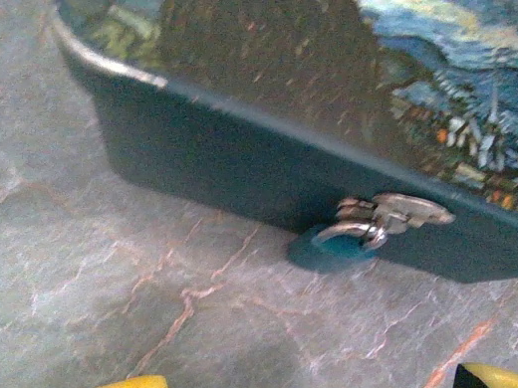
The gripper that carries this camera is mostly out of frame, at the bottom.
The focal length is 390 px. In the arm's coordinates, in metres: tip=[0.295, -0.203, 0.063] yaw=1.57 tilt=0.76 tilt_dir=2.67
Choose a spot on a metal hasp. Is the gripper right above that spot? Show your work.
Metal hasp: at (412, 209)
Going straight down, the gripper lands at: (253, 364)
Error right in the image ≈ 0.022 m
Error up in the image ≈ 0.041 m
Image right, in the arm's axes = (cos(yaw), sin(yaw)) = (cos(1.57), sin(1.57)) = (0.001, 1.000)
Image up, in the arm's axes = (-sin(yaw), cos(yaw)) = (-1.000, 0.001)
Move = error right × image right + error up × image up = 0.022 × (0.001, 1.000) + 0.041 × (-1.000, 0.001) = (-0.041, 0.022) m
Target = tip + move = (0.295, -0.203) + (-0.041, 0.022) = (0.254, -0.181) m
Distance to move = √((-0.041)² + 0.022²) = 0.047 m
Lined up (within 0.02 m)? 0.047 ≥ 0.02, so no
